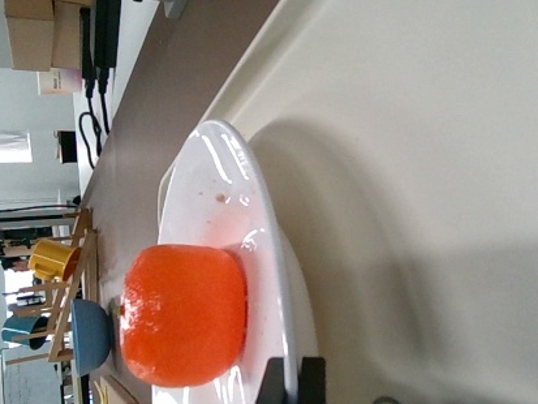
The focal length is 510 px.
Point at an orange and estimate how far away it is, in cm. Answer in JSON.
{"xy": [183, 300], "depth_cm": 21.9}
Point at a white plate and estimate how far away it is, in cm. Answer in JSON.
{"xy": [218, 206], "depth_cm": 25.9}
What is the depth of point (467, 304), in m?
0.140
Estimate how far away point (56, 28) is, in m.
0.846
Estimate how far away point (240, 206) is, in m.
0.245
